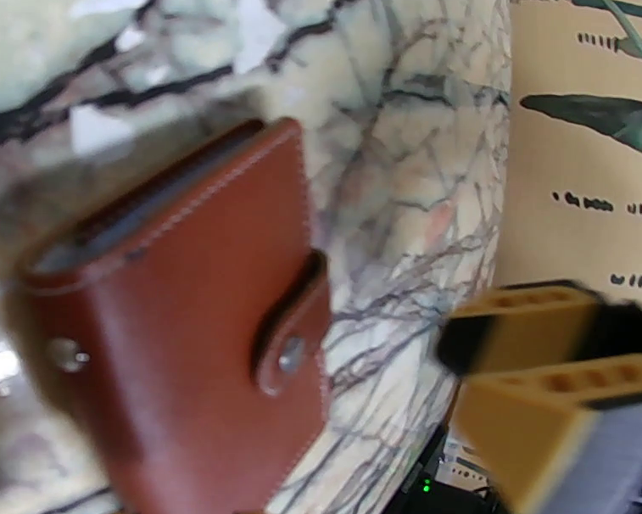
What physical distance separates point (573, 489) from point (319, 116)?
0.132 m

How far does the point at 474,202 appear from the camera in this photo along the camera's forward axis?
43.1cm

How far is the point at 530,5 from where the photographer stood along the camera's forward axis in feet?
1.914

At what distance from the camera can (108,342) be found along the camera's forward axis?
85mm

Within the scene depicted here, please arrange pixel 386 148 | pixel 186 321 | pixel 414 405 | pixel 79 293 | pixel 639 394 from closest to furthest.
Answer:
pixel 79 293 < pixel 186 321 < pixel 639 394 < pixel 386 148 < pixel 414 405

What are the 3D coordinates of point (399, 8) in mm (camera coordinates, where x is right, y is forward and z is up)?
(38, 222, 104)

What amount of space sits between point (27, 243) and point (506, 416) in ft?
0.402

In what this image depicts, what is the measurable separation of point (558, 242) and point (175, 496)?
2.063ft

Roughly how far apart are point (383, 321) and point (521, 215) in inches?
17.80

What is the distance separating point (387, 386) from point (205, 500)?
19.1 cm

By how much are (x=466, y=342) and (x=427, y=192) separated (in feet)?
0.412

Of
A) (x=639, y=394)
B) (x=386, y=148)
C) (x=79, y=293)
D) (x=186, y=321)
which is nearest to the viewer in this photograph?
(x=79, y=293)

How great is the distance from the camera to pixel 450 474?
76.7 cm

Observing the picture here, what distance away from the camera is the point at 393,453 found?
362mm

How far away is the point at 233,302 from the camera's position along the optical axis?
0.116m

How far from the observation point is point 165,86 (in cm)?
10.7

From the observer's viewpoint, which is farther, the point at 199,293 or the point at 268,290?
the point at 268,290

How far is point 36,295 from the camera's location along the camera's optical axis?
0.259 feet

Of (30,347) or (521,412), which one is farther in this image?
(521,412)

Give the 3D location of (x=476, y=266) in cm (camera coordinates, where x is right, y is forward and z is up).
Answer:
(14.2, 49.8, -0.9)

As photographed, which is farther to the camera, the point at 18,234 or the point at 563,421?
the point at 563,421

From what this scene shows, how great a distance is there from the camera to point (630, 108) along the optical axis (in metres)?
0.564

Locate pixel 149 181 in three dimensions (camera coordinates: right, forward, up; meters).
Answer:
(-0.033, 0.105, 0.015)
